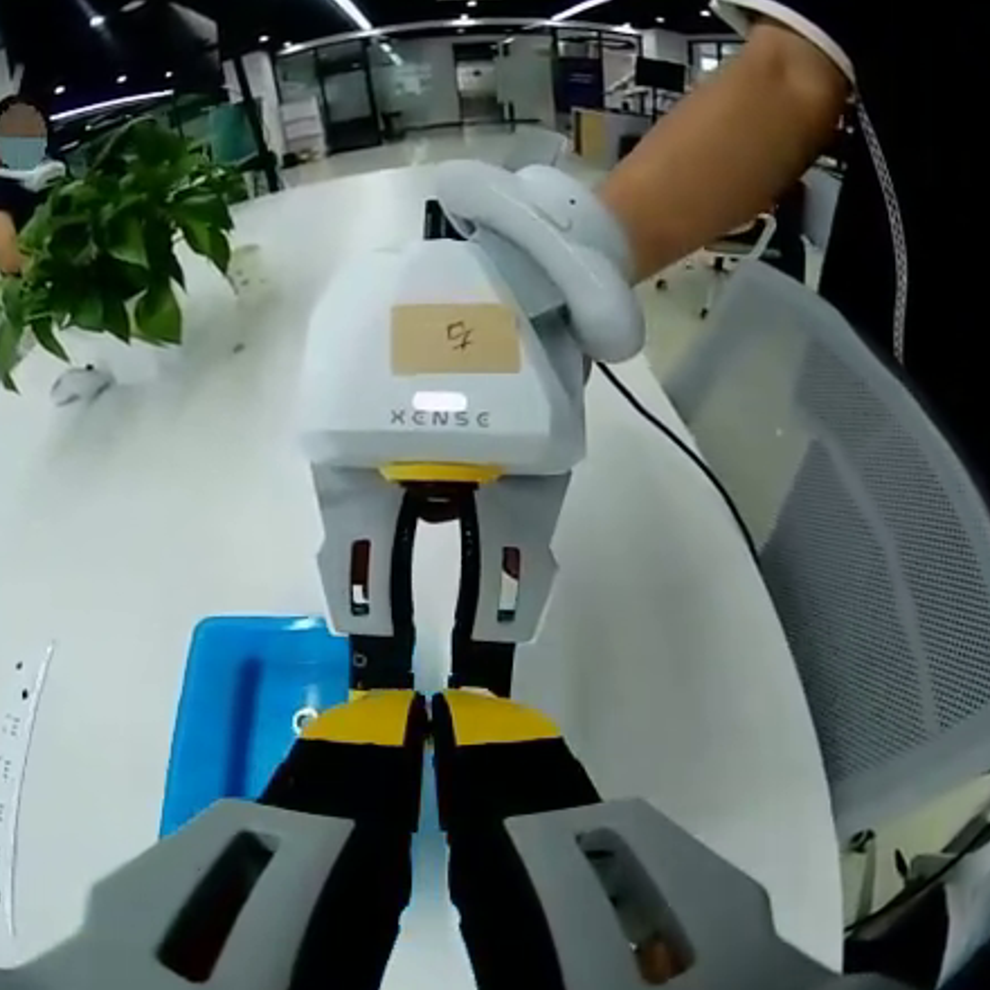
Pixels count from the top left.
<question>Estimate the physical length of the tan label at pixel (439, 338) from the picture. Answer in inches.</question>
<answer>1.0</answer>
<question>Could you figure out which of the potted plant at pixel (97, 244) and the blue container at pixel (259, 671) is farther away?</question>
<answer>potted plant</answer>
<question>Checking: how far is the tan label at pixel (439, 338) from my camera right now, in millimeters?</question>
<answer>91</answer>
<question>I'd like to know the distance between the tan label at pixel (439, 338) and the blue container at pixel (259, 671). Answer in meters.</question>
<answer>0.269</answer>
